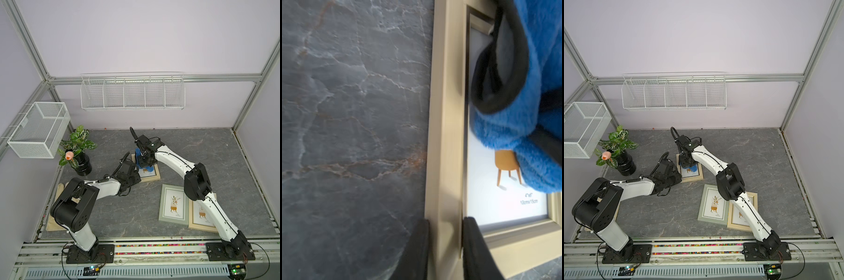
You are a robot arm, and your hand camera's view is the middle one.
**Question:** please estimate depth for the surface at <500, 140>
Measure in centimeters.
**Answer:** About 9.8 cm.

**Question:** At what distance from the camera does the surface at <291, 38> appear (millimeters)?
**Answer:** I'd say 90 mm.

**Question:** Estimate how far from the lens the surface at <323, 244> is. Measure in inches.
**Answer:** Approximately 3.5 in.

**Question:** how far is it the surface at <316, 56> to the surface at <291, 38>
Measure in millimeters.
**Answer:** Estimated: 13 mm.

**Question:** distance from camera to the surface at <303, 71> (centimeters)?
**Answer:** It's about 9.1 cm away.

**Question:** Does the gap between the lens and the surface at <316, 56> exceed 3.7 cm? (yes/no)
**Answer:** Yes.

